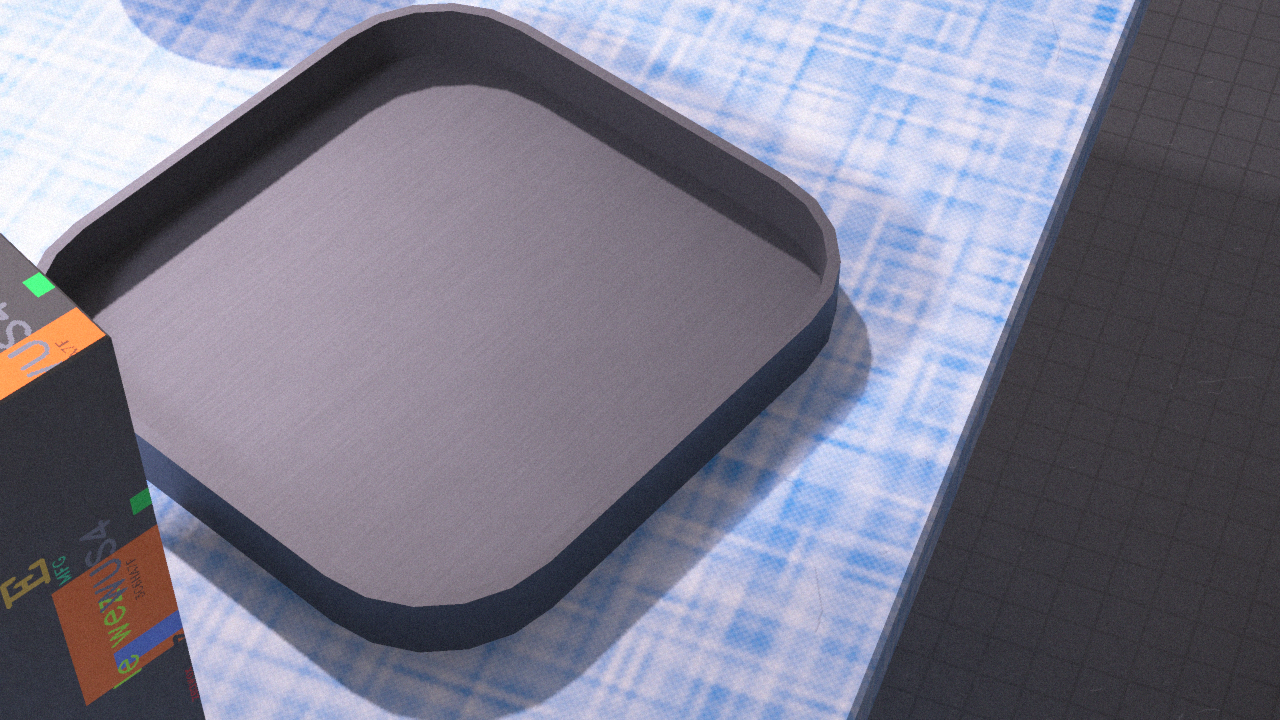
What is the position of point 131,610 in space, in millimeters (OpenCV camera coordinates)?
(-128, 63, 610)

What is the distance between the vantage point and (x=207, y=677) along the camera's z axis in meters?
0.726

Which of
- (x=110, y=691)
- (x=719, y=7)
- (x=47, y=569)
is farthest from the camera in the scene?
(x=719, y=7)

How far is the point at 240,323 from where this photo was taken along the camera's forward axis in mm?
814

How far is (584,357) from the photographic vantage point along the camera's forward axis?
31.68 inches

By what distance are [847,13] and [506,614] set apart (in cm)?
30.8

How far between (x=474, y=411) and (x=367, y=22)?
173 millimetres

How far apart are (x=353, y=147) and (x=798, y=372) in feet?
0.614

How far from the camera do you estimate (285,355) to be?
80.5 cm

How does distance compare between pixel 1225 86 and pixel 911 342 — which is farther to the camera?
pixel 1225 86

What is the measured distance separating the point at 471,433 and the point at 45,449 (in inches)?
9.69

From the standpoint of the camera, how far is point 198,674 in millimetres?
727

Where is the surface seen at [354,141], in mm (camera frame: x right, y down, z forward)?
(-102, -78, 871)

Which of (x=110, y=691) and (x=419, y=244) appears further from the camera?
(x=419, y=244)

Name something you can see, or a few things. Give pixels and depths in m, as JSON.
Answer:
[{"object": "tray", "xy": [447, 318], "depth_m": 0.816}]

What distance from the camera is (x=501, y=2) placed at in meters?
0.925

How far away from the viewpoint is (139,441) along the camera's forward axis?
75.9 cm

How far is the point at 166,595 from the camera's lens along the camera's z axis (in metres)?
0.617
